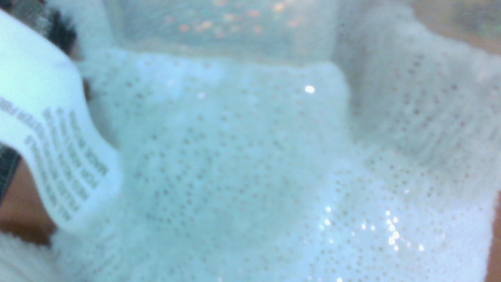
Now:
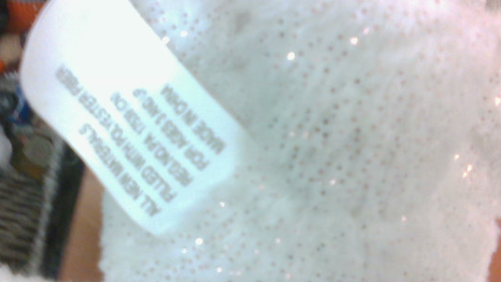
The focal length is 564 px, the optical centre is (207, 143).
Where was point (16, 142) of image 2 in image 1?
[3, 0]
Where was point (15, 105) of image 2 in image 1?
out of view
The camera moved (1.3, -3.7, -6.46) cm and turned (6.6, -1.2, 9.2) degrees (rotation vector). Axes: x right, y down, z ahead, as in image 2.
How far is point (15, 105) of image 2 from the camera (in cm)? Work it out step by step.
Match in image 1: out of view, so can't triangulate
Depth by eye ≈ 58.4 cm
